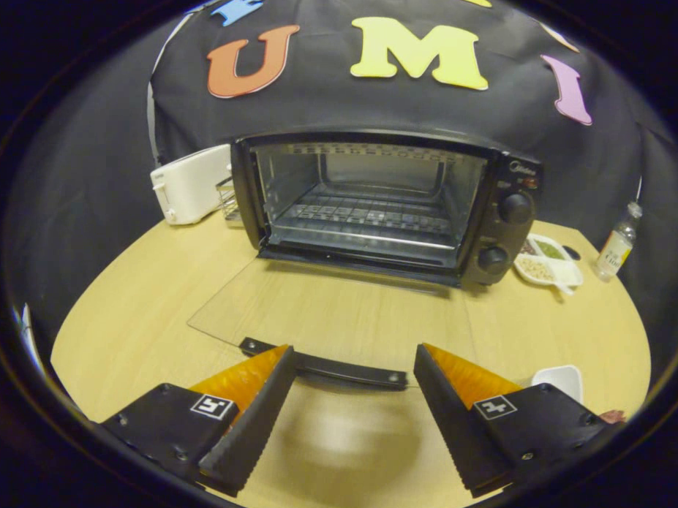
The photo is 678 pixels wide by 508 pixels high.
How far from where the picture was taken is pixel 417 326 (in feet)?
0.777

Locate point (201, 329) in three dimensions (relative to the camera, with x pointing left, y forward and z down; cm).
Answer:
(16.4, 22.8, 9.9)

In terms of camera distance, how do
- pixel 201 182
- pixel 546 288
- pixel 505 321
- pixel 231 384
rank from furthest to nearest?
pixel 201 182 > pixel 546 288 > pixel 505 321 > pixel 231 384

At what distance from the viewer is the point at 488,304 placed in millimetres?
257

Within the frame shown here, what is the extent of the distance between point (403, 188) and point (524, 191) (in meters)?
0.287

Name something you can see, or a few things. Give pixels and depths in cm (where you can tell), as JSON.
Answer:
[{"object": "toaster oven", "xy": [388, 204], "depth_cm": 39.9}, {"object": "clear bottle", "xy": [617, 244]}, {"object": "worktop", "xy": [140, 313]}]

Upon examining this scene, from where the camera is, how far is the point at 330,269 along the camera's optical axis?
32.6 cm

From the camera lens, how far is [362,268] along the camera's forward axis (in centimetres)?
29.0

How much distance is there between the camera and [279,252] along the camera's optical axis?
1.058ft

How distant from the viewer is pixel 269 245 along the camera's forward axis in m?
0.326

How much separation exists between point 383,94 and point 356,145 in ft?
1.390

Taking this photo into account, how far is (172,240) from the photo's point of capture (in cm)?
42.6

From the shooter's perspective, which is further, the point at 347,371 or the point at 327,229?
the point at 327,229

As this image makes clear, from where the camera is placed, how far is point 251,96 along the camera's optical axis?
0.484 metres

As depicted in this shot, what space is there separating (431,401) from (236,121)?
78.0 centimetres

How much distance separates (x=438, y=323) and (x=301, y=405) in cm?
17.6

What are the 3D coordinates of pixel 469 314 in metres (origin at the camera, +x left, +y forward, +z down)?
(-0.156, 0.245, 0.084)

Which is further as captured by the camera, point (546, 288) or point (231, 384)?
point (546, 288)
